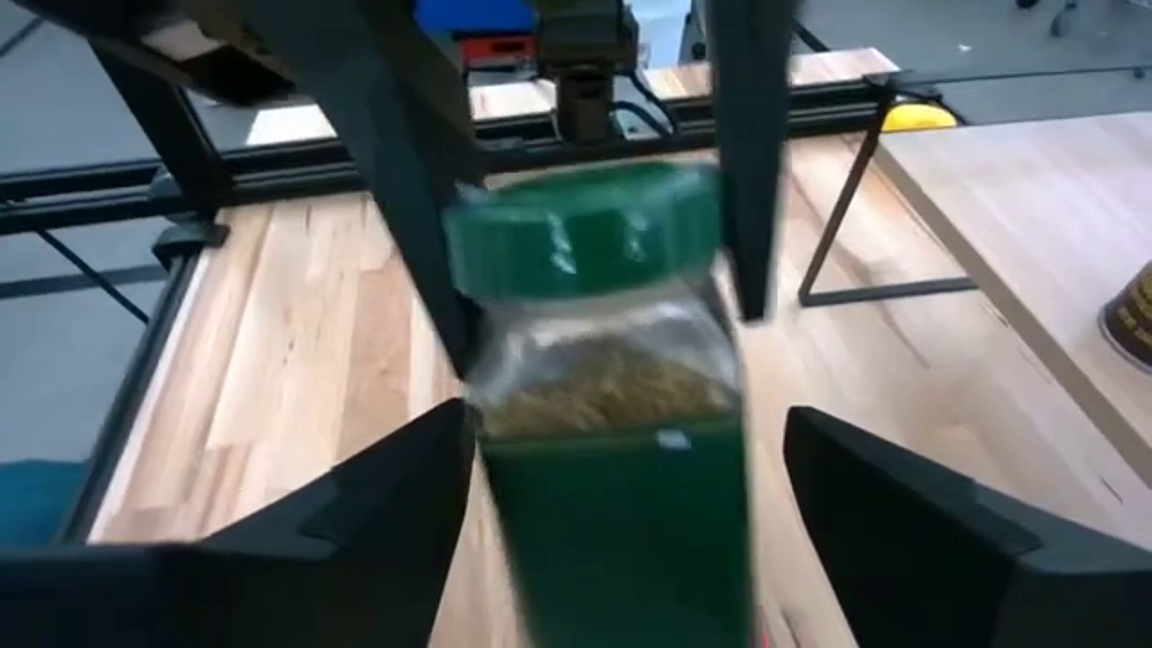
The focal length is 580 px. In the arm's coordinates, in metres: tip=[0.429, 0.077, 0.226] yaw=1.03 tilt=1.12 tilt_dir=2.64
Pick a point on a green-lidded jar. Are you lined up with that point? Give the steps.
Green-lidded jar: pixel (602, 378)
Where the gripper would land, going straight down: (634, 427)
Offset right in the picture ≈ -0.006 m
Offset up in the picture ≈ -0.008 m, ignoring height (the point only appears above the landing spot because of the viewpoint)
Picture right, in the arm's axes = (cos(yaw), sin(yaw)) = (cos(1.03), sin(1.03)) = (0.515, 0.857)
Picture up, in the arm's axes = (-sin(yaw), cos(yaw)) = (-0.857, 0.515)
Move = offset right × picture right + offset up × picture up = -0.006 × (0.515, 0.857) + (-0.008) × (-0.857, 0.515) = (0.004, -0.009) m
Target = tip + move = (0.429, 0.077) + (0.004, -0.009) = (0.433, 0.068) m
Distance to move = √(0.004² + (-0.009)²) = 0.010 m
Lined up (within 0.02 m)? 0.010 < 0.02, so yes
